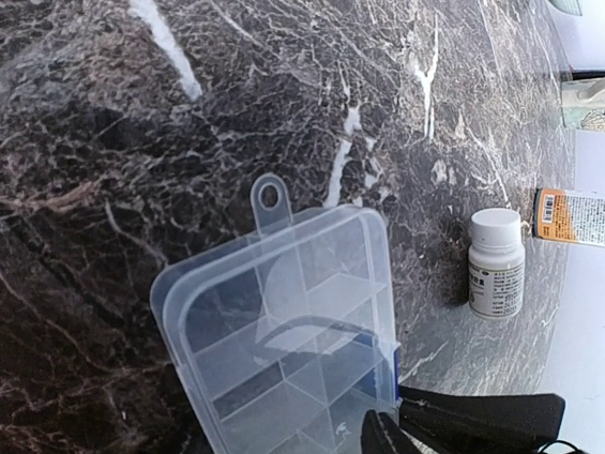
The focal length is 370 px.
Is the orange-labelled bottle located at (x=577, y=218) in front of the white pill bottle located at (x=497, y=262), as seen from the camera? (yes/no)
no
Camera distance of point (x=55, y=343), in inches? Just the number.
2.6
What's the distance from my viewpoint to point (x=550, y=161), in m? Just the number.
0.377
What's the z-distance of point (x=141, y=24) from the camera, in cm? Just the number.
7.1
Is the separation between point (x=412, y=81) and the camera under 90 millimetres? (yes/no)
no
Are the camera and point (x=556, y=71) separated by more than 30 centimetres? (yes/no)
yes
